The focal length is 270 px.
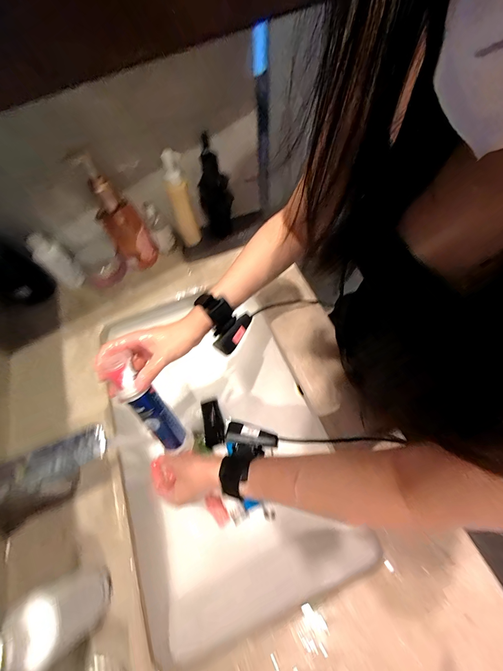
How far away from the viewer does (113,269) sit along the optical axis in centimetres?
55.1

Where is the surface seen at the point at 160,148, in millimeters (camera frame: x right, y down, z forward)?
(-163, -336, 483)

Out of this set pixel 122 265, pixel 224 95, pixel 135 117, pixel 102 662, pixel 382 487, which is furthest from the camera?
pixel 122 265

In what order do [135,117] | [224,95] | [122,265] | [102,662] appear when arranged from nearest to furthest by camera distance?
1. [102,662]
2. [135,117]
3. [224,95]
4. [122,265]

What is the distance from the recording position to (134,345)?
33.9 cm

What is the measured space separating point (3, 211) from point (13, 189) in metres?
0.066

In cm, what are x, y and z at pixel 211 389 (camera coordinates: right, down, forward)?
(-9.4, 12.6, 62.9)

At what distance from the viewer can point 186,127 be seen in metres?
0.458

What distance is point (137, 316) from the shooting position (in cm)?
55.7

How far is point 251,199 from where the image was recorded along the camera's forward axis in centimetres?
61.7

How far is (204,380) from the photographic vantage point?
0.635 meters

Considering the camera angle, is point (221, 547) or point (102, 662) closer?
point (102, 662)

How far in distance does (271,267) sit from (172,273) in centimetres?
27.3

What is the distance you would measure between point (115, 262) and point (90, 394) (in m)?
0.266

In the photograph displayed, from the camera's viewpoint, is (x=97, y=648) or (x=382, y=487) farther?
(x=97, y=648)

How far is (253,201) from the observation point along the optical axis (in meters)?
0.620

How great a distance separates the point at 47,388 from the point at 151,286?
0.919ft

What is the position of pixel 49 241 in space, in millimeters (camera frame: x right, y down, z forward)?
(-386, -180, 514)

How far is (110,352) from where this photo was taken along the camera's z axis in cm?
32.9

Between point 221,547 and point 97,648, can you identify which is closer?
point 97,648

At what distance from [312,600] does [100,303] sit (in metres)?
0.622

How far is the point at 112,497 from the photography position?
406 mm

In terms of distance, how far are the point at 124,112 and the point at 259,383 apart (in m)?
0.503
